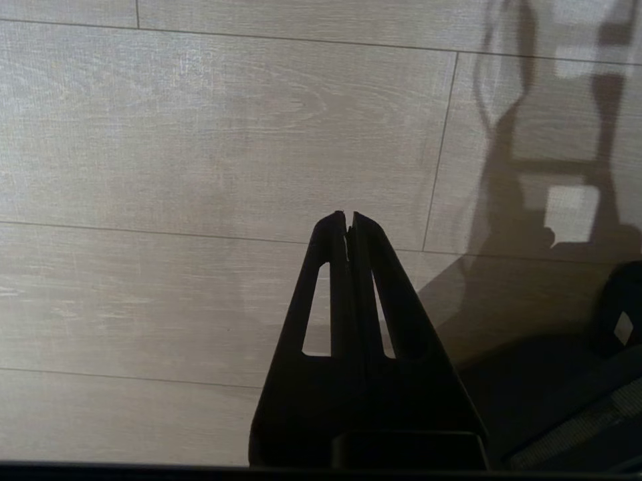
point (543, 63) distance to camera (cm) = 39.7
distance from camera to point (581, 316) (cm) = 49.5
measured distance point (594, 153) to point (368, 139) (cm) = 21.9
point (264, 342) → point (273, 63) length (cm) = 30.4
